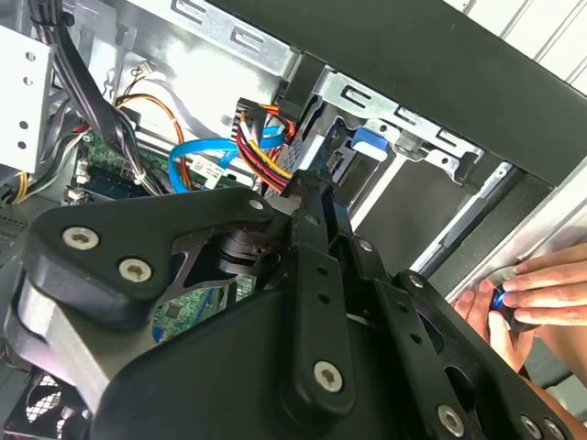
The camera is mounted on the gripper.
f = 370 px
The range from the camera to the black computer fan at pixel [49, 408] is 33.4cm.
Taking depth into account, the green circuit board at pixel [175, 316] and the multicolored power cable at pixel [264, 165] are 33.0cm apart.
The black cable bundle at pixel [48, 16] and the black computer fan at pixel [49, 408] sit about 34.2cm from each other.
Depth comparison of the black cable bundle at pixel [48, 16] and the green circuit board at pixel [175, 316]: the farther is the green circuit board.
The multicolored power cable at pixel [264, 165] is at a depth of 16.3cm.
